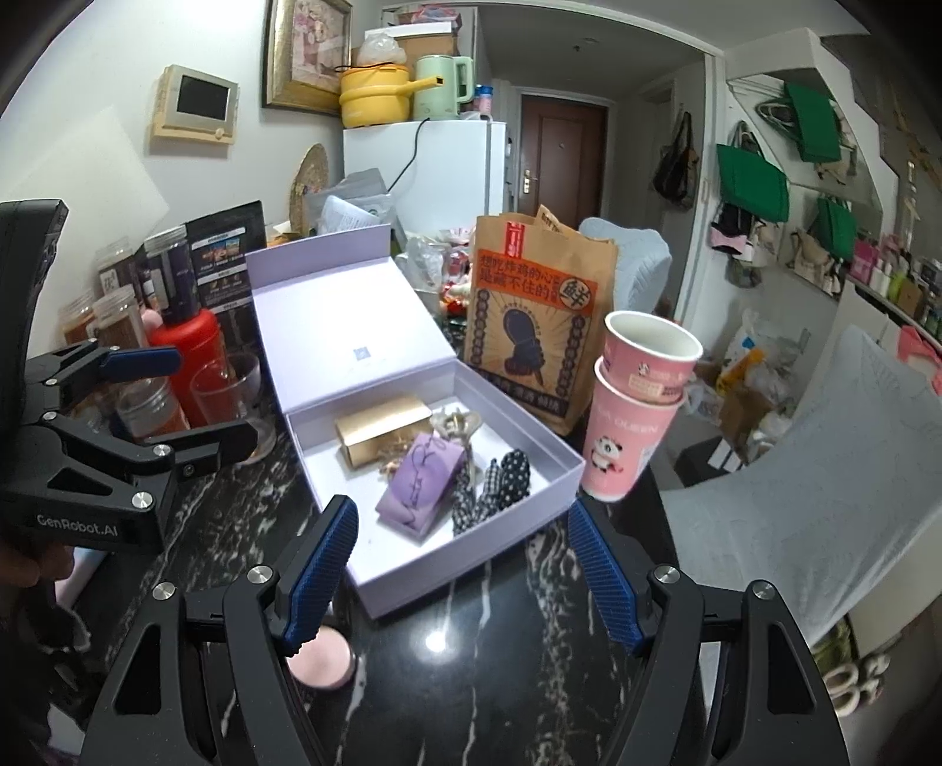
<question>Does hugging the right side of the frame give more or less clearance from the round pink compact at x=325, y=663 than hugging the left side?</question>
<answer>More</answer>
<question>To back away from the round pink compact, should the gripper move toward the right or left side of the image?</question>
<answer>Right</answer>
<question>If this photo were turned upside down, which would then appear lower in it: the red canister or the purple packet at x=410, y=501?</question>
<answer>The red canister</answer>
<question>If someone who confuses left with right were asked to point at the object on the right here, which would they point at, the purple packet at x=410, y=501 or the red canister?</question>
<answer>The red canister</answer>
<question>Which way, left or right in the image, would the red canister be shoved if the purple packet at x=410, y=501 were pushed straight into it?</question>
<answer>Left</answer>
